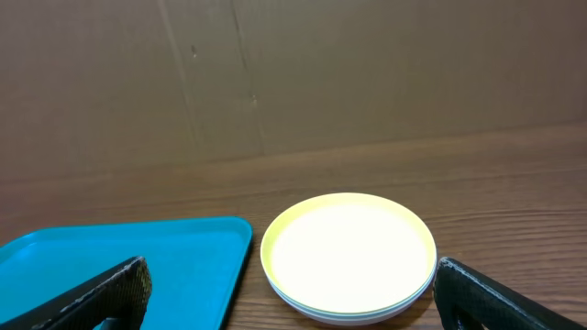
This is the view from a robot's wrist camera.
Comparing the yellow plate @ (x=349, y=248) with the blue plate @ (x=194, y=248), the fingertips are nearer to the yellow plate.
